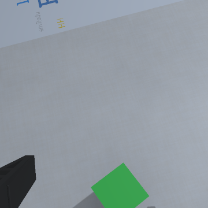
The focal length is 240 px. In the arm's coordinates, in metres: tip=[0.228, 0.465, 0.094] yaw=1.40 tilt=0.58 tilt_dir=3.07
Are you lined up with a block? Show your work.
Block: pixel (119, 192)
Going straight down, the gripper lands at: (123, 174)
Gap right in the picture ≈ -0.003 m
Gap up in the picture ≈ -0.013 m
Picture right, in the arm's axes = (cos(yaw), sin(yaw)) = (cos(1.40), sin(1.40)) = (0.170, 0.985)
Picture up, in the arm's axes = (-sin(yaw), cos(yaw)) = (-0.985, 0.170)
Move = gap right × picture right + gap up × picture up = -0.003 × (0.170, 0.985) + (-0.013) × (-0.985, 0.170) = (0.012, -0.005) m
Target = tip + move = (0.228, 0.465) + (0.012, -0.005) = (0.240, 0.460) m
Distance to move = √(0.012² + (-0.005)²) = 0.013 m
Lined up (within 0.02 m)? 0.013 < 0.02, so yes
